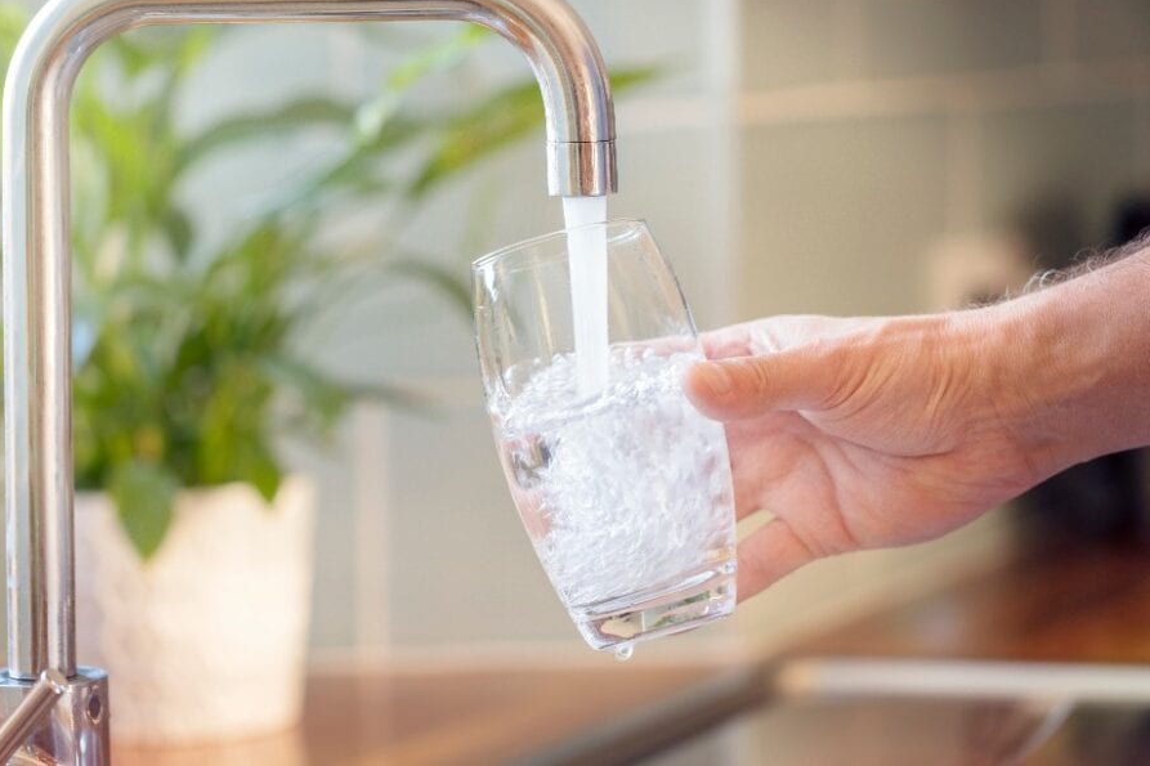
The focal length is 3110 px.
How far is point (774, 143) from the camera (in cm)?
171.8
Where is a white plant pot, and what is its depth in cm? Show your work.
Pixel: (200, 613)
Endpoints: (147, 740), (253, 489)
Apparent span = sqrt((253 - 147)^2 + (740 - 489)^2) = 272 px
Actual span ≈ 13.1 cm
Depth = focal length * actual span / apparent span = 3110 * 13.1 / 272 = 149.8 cm
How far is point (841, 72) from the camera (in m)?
1.816
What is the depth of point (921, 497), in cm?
116.8
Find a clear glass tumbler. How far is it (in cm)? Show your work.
Pixel: (607, 434)
Endpoints: (555, 232), (662, 632)
Apparent span = sqrt((662 - 555)^2 + (632 - 232)^2) = 414 px
Actual span ≈ 13.2 cm
Depth = focal length * actual span / apparent span = 3110 * 13.2 / 414 = 99.2 cm
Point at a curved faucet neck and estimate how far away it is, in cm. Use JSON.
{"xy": [50, 188], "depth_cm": 95.0}
